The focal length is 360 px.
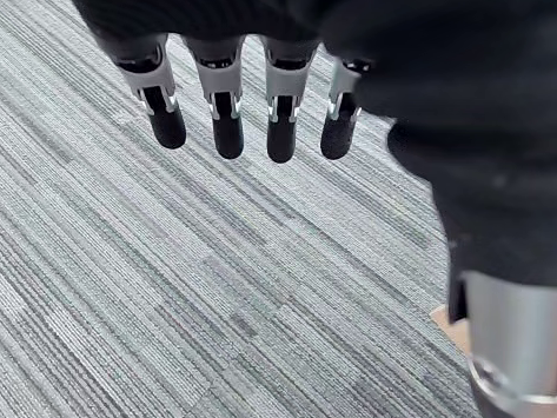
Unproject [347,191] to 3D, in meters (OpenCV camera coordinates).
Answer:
(0.135, -0.034, 0.702)

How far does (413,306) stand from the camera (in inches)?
23.47

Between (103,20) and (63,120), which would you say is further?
(63,120)

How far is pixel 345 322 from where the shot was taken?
56.7 cm

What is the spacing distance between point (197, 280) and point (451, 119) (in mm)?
558

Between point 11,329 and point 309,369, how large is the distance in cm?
43.1

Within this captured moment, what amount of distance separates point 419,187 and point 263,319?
16.31 inches

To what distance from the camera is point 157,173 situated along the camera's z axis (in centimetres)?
66.4

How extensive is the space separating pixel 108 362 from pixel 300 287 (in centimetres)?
30.3

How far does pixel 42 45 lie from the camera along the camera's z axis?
798mm

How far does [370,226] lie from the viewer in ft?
2.18

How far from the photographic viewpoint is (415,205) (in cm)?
70.3

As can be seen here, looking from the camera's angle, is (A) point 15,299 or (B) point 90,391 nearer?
(B) point 90,391

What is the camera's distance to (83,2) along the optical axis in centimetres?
6.3

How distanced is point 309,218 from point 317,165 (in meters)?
0.13

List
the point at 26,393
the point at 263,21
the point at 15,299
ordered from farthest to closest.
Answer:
1. the point at 15,299
2. the point at 26,393
3. the point at 263,21

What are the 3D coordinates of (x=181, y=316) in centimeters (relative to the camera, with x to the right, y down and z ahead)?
(-14.7, 16.4, 53.7)

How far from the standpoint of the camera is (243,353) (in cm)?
52.1

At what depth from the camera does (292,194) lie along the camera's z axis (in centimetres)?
68.0

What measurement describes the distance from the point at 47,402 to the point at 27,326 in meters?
0.11

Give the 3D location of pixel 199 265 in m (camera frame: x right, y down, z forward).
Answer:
(-0.130, 0.094, 0.582)

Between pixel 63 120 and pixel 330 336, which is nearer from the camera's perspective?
pixel 330 336

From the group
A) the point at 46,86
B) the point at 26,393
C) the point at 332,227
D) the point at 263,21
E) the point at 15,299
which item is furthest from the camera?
the point at 46,86
